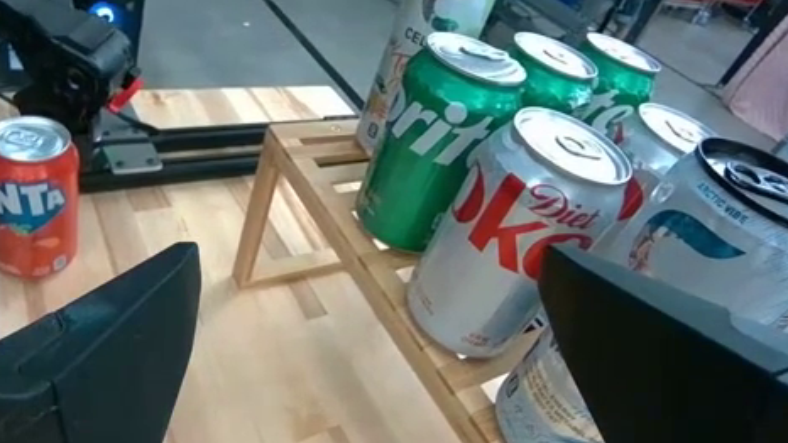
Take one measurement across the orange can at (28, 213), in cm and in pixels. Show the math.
Physical size ≈ 12.7 cm
Edge pixels: (28, 115), (28, 278)
Size in the image = 278 - 115 = 163 px
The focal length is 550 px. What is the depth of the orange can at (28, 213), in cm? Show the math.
Distance = focal length · physical size / size in the image = 550 · 12.7 / 163 = 42.9 cm
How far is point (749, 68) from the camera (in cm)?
360.4
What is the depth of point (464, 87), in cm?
27.0
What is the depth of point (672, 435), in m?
0.07
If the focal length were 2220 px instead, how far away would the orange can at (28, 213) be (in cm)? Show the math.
Distance = focal length · physical size / size in the image = 2220 · 12.7 / 163 = 173.0 cm
